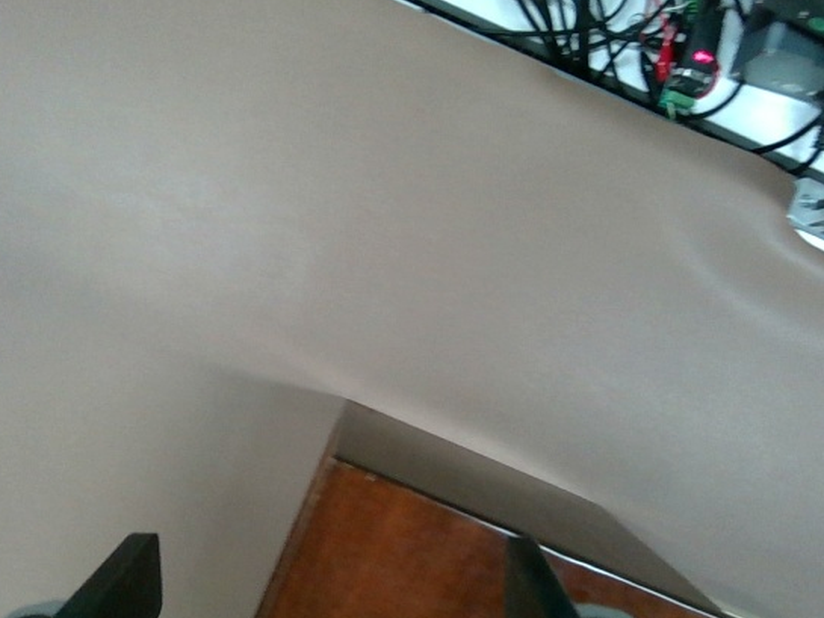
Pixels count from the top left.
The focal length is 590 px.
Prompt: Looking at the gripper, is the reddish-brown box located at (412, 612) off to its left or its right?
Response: Hmm, right.

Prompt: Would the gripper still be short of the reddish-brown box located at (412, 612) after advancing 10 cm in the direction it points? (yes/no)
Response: Yes

